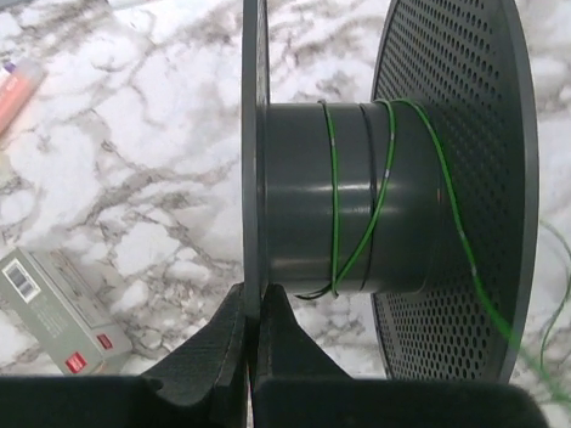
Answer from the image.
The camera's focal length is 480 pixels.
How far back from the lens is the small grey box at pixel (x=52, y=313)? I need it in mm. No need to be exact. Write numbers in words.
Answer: three hundred forty-seven millimetres
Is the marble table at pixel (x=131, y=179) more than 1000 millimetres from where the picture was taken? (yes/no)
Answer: no
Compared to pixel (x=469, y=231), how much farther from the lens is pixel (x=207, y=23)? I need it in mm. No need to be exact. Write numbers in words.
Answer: two hundred seventy-seven millimetres
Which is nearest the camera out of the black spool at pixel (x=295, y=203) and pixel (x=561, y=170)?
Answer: the black spool at pixel (x=295, y=203)
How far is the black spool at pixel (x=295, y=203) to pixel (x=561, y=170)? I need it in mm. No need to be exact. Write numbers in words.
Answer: two hundred ninety-one millimetres
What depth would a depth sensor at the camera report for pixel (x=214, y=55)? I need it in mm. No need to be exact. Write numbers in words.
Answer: four hundred thirteen millimetres
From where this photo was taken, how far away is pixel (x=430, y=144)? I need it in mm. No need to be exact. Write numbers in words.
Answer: one hundred sixty-six millimetres
